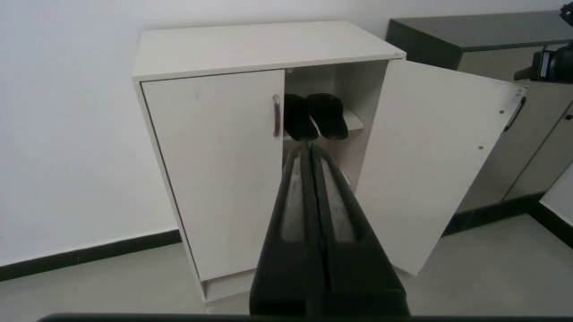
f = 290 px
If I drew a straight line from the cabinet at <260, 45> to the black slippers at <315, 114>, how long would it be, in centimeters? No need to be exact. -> 28
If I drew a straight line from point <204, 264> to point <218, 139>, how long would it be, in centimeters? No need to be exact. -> 43
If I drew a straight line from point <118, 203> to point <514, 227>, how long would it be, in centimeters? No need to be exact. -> 168
